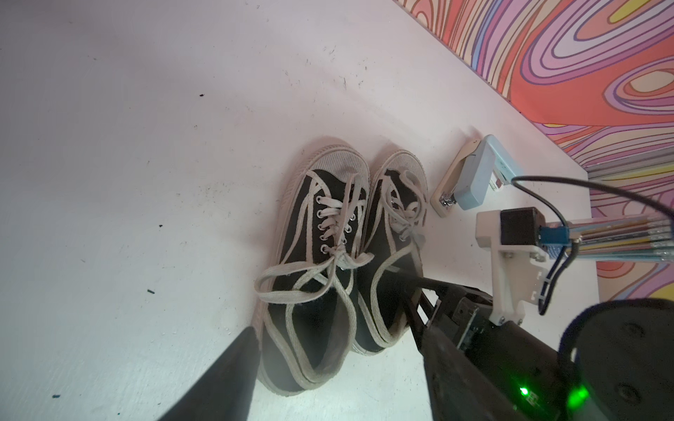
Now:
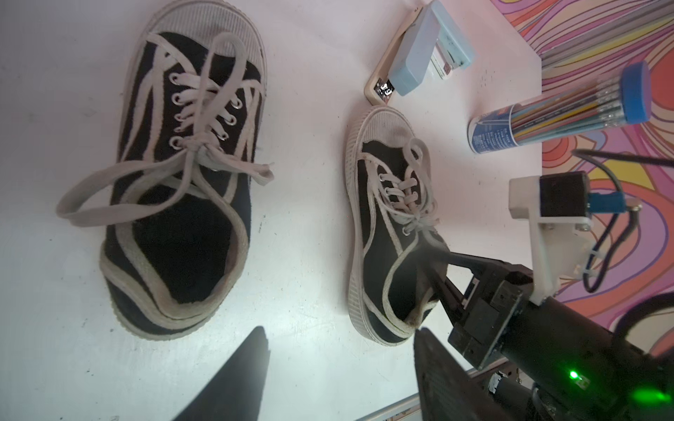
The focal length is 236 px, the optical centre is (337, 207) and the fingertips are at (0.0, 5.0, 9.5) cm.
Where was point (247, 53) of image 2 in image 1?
[362, 182]
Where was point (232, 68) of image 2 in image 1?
[352, 193]
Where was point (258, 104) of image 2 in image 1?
[364, 216]
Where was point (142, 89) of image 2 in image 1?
[302, 207]
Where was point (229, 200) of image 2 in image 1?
[349, 292]
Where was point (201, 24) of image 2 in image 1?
[338, 164]
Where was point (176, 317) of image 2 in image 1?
[312, 380]
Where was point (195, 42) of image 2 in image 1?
[334, 176]
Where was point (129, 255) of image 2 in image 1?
[287, 326]
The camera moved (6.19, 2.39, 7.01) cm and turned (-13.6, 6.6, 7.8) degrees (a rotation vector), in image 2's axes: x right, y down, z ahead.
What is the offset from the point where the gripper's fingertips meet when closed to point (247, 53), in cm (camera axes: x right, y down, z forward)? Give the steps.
Match in image 1: (362, 182)
Lens distortion: small
With the camera's turn undone = (362, 182) rotated by (13.6, -6.6, -7.8) degrees = (328, 122)
Disparity in x = 328 - 247 = 81 px
Pixels from centre = 328 - 337 = -9 px
Depth = (focal length * move right - pixels from centre * move ahead) / disparity = (236 * 6.19 - (-9) * 7.01) / 81 = (1460.84 - (-63.09)) / 81 = 1523.93 / 81 = 18.8 cm
Right of the camera ~ -7.2 cm
Down from the camera ~ -11.5 cm
From the fingertips = (right, down, depth) - fingertips = (-7.2, -11.5, 18.8) - (0.0, 5.0, 9.5) = (-7.2, -16.5, 9.3) cm
Between the fingers? no
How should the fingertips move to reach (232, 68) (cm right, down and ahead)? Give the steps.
Match in image 1: (352, 193)
Lens distortion: small
With the camera's turn undone = (352, 193) rotated by (13.6, -6.6, -7.8) degrees = (319, 135)
Disparity in x = 319 - 232 = 87 px
Pixels from centre = 319 - 337 = -18 px
Depth = (focal length * move right - pixels from centre * move ahead) / disparity = (236 * 6.19 - (-18) * 7.01) / 87 = (1460.84 - (-126.18)) / 87 = 1587.02 / 87 = 18.2 cm
Right of the camera ~ -8.2 cm
Down from the camera ~ -10.0 cm
From the fingertips = (right, down, depth) - fingertips = (-8.2, -10.0, 18.2) - (0.0, 5.0, 9.5) = (-8.2, -15.0, 8.7) cm
Between the fingers? no
